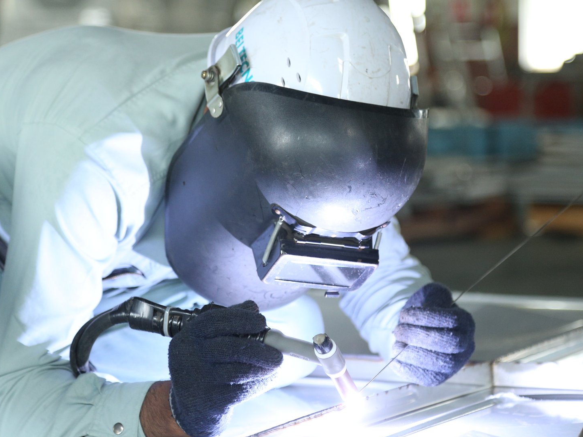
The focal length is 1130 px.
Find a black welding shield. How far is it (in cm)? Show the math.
Pixel: (287, 194)
Edge pixels: (166, 249), (425, 126)
Size in pixels = √((425 - 166)² + (249 - 126)²) = 287 px
Real size ≈ 29.3 cm
Depth = focal length × real size / size in pixels = 1130 × 29.3 / 287 = 115.4 cm
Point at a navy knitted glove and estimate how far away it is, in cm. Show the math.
Pixel: (218, 367)
Edge pixels: (184, 430), (252, 303)
Size in pixels = √((252 - 184)² + (430 - 303)²) = 144 px
Real size ≈ 13.9 cm
Depth = focal length × real size / size in pixels = 1130 × 13.9 / 144 = 109.1 cm
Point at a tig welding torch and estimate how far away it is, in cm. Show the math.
Pixel: (179, 318)
Edge pixels: (85, 323), (344, 359)
Size in pixels = √((344 - 85)² + (359 - 323)²) = 261 px
Real size ≈ 27.0 cm
Depth = focal length × real size / size in pixels = 1130 × 27.0 / 261 = 116.9 cm
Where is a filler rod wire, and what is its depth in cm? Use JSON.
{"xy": [499, 263], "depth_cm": 131.3}
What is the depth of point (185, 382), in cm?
108.7
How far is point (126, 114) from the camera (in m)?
1.25
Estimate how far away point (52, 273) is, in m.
1.17
